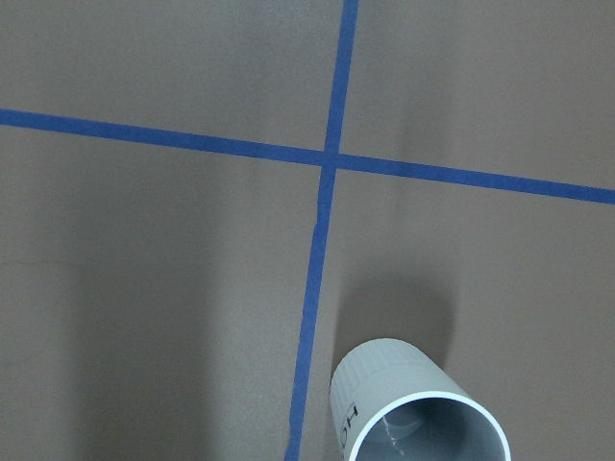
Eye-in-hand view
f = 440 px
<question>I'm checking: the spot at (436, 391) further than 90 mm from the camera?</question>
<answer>yes</answer>
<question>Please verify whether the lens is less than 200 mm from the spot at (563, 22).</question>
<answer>no</answer>
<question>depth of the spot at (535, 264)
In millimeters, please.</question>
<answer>314</answer>
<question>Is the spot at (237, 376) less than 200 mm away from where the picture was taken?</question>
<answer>no</answer>
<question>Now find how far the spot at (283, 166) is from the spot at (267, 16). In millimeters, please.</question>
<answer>97</answer>
